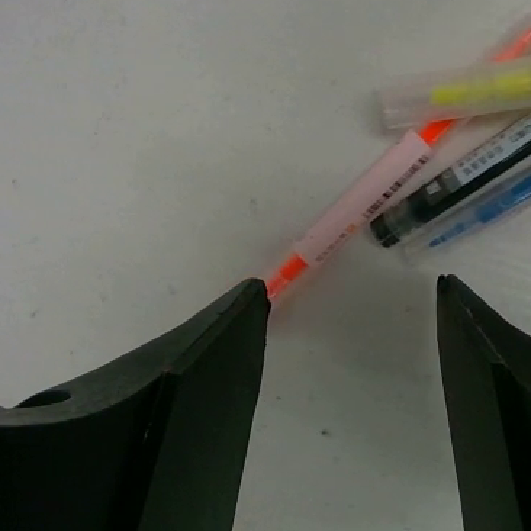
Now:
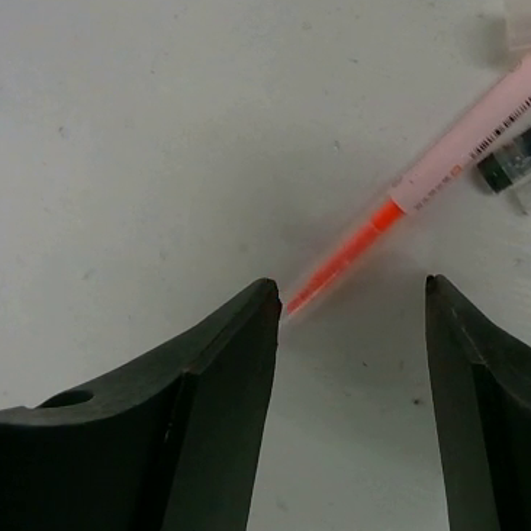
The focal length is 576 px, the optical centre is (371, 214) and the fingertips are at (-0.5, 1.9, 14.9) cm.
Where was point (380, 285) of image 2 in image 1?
[289, 328]
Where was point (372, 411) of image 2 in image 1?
[286, 440]
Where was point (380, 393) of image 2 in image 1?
[293, 424]
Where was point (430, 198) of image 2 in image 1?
[329, 251]
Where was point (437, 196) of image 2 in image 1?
[335, 250]
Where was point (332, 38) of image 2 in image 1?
[250, 109]
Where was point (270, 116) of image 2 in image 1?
[196, 176]
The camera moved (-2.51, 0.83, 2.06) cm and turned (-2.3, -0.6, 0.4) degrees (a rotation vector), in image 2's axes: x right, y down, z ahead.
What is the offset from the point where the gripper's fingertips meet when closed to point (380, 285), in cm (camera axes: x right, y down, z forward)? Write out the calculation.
Same point in image 1: (289, 328)
Lens distortion: small
With the camera's turn undone = (289, 328) rotated by (2.3, 0.6, -0.4) degrees = (296, 305)
Shift in x = 296 - 380 = -84 px
Pixels from centre = 296 - 371 = -75 px
Depth = (focal length * move right - pixels from centre * move ahead) / shift = (576 * (-2.51) - (-75) * 2.06) / (-84) = (-1445.76 - (-154.5)) / (-84) = -1291.26 / (-84) = 15.4 cm
Right of the camera = (x - centre x) * depth / focal length = (380 - 371) * 15.4 / 576 = 0.2 cm
Down from the camera = (y - centre y) * depth / focal length = (285 - 214) * 15.4 / 576 = 1.9 cm
From the fingertips = (right, down, depth) - fingertips = (0.2, 1.9, 15.4) - (-0.5, 1.9, 14.9) = (0.7, 0.0, 0.5) cm
Is that point where the fingertips would close? yes
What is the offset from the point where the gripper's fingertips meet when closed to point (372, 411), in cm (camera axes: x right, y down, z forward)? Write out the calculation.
Same point in image 1: (286, 440)
Lens distortion: small
With the camera's turn undone = (286, 440) rotated by (2.3, 0.6, -0.4) degrees = (295, 414)
Shift in x = 295 - 372 = -77 px
Pixels from centre = 295 - 371 = -76 px
Depth = (focal length * move right - pixels from centre * move ahead) / shift = (576 * (-2.51) - (-76) * 2.06) / (-77) = (-1445.76 - (-156.56)) / (-77) = -1289.2 / (-77) = 16.7 cm
Right of the camera = (x - centre x) * depth / focal length = (372 - 371) * 16.7 / 576 = 0.0 cm
Down from the camera = (y - centre y) * depth / focal length = (411 - 214) * 16.7 / 576 = 5.7 cm
From the fingertips = (right, down, depth) - fingertips = (0.0, 5.7, 16.7) - (-0.5, 1.9, 14.9) = (0.5, 3.8, 1.8) cm
Is that point where the fingertips would close? no
